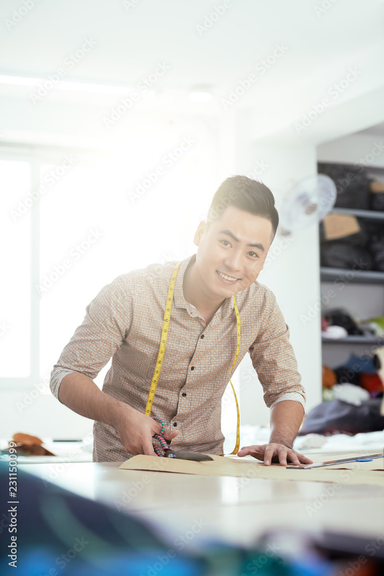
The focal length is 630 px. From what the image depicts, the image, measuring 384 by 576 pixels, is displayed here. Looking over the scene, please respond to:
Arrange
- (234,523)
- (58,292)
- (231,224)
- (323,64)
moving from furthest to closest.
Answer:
(58,292) > (323,64) > (231,224) > (234,523)

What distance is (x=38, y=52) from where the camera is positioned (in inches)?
163

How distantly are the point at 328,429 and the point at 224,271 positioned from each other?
2528 millimetres

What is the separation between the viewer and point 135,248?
5.49m

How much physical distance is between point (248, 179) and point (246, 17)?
2.36 meters

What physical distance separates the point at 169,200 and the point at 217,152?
619mm

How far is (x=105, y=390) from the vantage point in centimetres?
175

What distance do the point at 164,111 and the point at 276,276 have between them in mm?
1655

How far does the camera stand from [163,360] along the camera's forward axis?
1641 mm

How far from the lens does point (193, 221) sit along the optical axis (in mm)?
5695

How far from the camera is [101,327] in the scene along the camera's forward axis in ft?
5.12

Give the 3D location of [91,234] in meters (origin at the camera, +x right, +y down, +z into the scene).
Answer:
(-0.86, -0.46, 5.38)

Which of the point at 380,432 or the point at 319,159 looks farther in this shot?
the point at 319,159

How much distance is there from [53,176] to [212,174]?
135cm

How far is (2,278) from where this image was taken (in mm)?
5168

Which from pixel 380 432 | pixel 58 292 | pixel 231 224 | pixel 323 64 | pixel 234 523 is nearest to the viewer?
pixel 234 523

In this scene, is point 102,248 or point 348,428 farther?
point 102,248

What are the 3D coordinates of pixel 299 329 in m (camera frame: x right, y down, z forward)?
(0.87, 0.33, 5.11)

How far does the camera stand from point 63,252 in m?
5.30

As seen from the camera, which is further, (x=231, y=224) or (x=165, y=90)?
(x=165, y=90)

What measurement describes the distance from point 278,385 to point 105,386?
482 mm

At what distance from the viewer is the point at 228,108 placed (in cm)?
514

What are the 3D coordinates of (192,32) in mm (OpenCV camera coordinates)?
(0, -1551, 3832)
